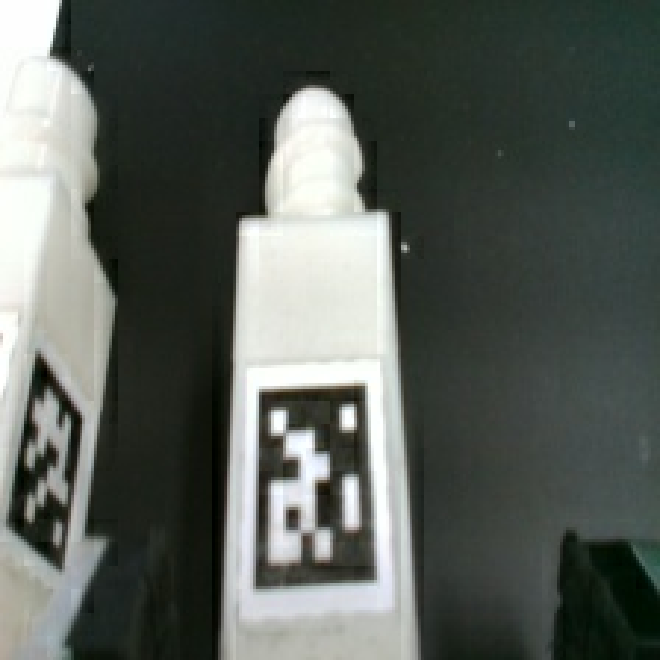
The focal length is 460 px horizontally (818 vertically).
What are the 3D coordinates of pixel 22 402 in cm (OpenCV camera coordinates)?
(-5.7, 0.8, 8.5)

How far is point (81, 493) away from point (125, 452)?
1.0cm

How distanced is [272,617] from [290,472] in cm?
1.3

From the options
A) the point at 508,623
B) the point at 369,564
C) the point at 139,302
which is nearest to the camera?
the point at 369,564

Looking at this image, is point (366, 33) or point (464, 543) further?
point (366, 33)

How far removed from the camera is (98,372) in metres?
0.112

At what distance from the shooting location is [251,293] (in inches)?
3.48

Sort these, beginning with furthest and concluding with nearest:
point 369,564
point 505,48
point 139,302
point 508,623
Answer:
point 505,48 → point 139,302 → point 508,623 → point 369,564

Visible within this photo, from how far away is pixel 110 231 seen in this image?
0.129 metres

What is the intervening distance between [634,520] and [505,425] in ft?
0.098

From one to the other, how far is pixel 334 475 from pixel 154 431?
5.5 cm

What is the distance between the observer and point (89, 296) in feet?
0.356

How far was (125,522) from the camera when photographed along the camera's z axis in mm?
106

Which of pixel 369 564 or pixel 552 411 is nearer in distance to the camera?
pixel 369 564

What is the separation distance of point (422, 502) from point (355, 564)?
0.038 metres

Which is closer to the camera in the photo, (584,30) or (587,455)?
(587,455)

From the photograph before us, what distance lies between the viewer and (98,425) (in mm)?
112

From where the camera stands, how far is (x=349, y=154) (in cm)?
11.0

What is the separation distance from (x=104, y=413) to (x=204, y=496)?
0.028 m

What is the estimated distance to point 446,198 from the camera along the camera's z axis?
13.2cm

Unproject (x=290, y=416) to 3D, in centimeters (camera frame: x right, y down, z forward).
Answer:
(-0.8, 0.9, 8.1)

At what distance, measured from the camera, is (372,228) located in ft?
0.302

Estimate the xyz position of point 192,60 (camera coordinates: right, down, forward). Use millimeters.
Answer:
(-45, -47, 147)
